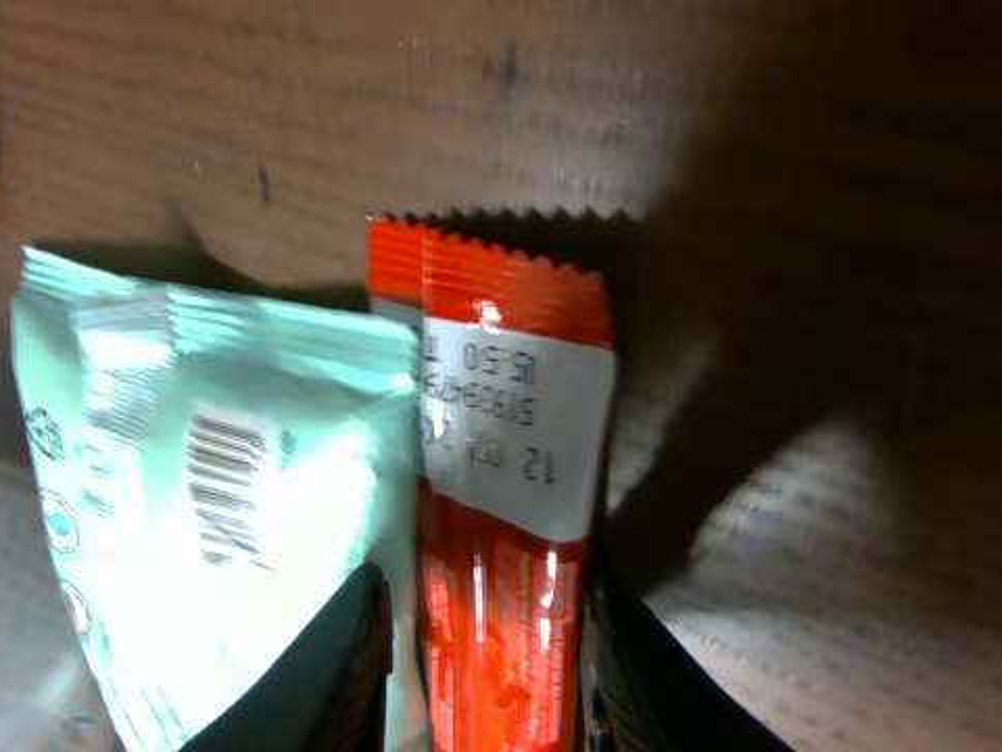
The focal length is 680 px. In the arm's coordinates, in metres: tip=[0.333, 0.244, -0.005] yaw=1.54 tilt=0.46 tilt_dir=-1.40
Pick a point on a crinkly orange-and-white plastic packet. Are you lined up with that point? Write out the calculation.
Crinkly orange-and-white plastic packet: at (516, 324)
Where the gripper would land: (475, 621)
Offset right in the image ≈ 0.004 m
Offset up in the image ≈ 0.045 m
Image right, in the arm's axes = (cos(yaw), sin(yaw)) = (cos(1.54), sin(1.54)) = (0.031, 1.000)
Image up, in the arm's axes = (-sin(yaw), cos(yaw)) = (-1.000, 0.031)
Move = offset right × image right + offset up × image up = 0.004 × (0.031, 1.000) + 0.045 × (-1.000, 0.031) = (-0.045, 0.005) m
Target = tip + move = (0.333, 0.244) + (-0.045, 0.005) = (0.288, 0.249) m
Length of the move = √((-0.045)² + 0.005²) = 0.045 m
Lined up (within 0.02 m)? 0.045 ≥ 0.02, so no
